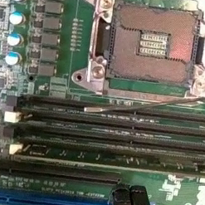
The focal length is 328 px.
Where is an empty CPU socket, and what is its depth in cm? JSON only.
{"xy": [153, 46], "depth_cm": 21.9}
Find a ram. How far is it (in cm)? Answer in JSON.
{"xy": [124, 157], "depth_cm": 21.8}
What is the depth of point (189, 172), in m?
0.208
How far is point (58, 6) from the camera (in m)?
0.211
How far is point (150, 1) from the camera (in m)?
0.217
